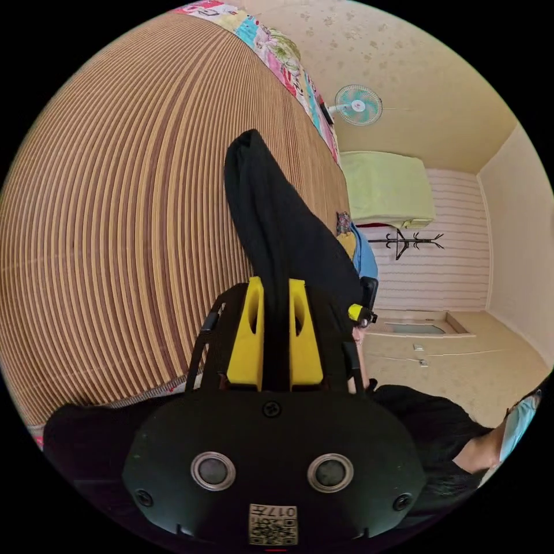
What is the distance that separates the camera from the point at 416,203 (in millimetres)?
1394

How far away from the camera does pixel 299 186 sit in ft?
1.207

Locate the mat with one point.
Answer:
(126, 219)

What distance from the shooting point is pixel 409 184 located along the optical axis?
1369 millimetres

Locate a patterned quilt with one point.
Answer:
(277,52)

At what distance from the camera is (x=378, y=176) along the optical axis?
1.470m

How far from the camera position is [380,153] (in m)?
1.383

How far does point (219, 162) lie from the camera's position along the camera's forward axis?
160 mm
